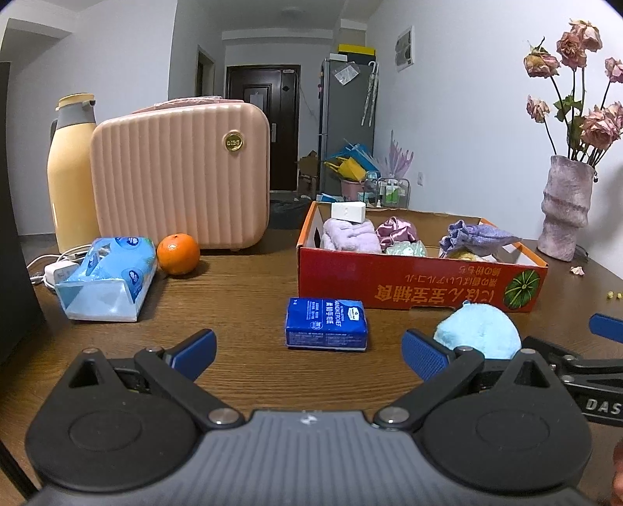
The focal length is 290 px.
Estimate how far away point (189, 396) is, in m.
0.066
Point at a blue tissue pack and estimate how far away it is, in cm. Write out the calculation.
Position in the image: (326, 324)
Edge pixels: (285, 322), (367, 326)
Size in pixels = sqrt((367 - 285)^2 + (326 - 322)^2) = 82 px
Real size: about 7.3 cm
Depth = focal length * real size / size in pixels = 290 * 7.3 / 82 = 25.8 cm
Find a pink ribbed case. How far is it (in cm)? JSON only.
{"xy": [181, 179], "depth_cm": 38.5}
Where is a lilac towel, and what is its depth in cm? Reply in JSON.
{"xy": [351, 236], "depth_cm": 32.5}
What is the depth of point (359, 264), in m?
0.298
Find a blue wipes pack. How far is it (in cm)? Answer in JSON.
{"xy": [105, 278], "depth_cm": 24.6}
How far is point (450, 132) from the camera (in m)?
1.341
